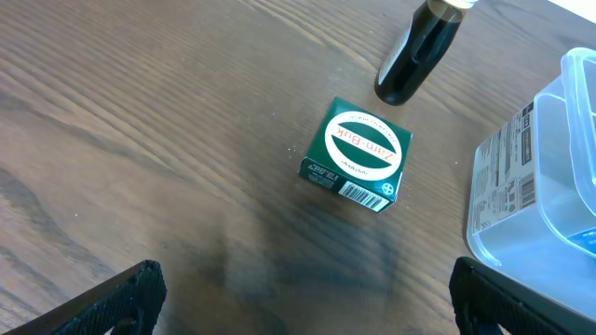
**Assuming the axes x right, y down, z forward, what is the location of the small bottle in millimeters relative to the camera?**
(87, -86, 220)

